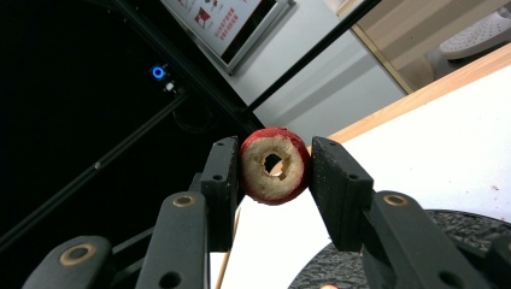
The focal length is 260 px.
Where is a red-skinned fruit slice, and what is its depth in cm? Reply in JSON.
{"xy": [274, 189], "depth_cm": 10.4}
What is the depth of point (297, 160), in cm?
10.3
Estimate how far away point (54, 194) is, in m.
1.036
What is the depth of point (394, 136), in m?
0.329
